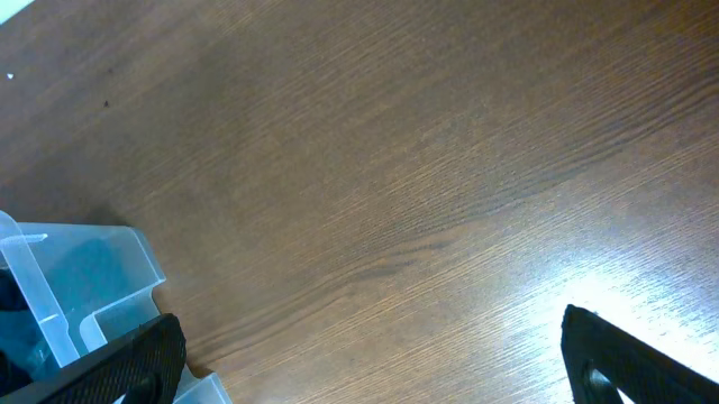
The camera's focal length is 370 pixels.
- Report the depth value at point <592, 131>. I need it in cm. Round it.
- about 31 centimeters
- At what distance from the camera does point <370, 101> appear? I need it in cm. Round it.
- about 33 centimeters
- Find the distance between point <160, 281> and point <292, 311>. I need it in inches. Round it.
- about 5 inches
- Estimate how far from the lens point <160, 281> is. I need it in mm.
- about 355 millimeters
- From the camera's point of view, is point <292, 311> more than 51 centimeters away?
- no
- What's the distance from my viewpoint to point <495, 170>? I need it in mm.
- about 320 millimeters
